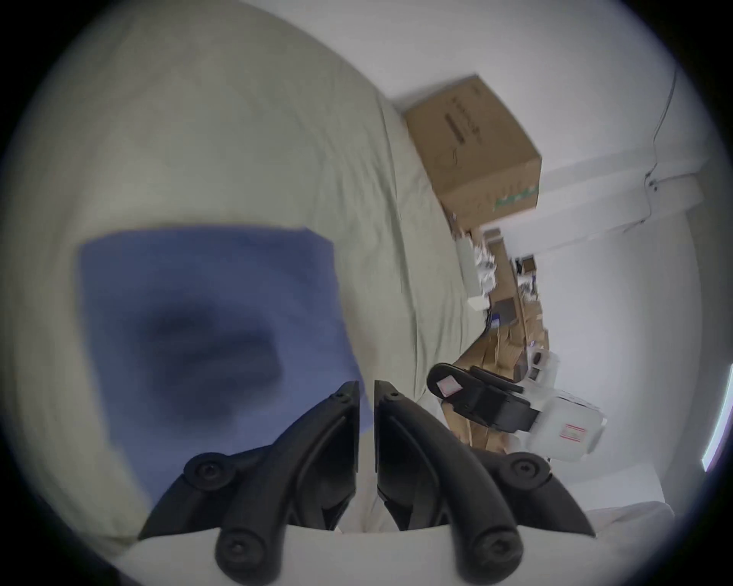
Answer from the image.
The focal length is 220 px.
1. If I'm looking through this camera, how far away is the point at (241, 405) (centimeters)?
13.5 cm
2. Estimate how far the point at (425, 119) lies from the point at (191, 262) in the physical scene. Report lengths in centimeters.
124.6 cm
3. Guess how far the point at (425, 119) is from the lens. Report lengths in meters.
0.875 m
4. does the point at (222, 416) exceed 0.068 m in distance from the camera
yep
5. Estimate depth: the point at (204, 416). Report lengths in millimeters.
111 mm
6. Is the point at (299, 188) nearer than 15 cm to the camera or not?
nope
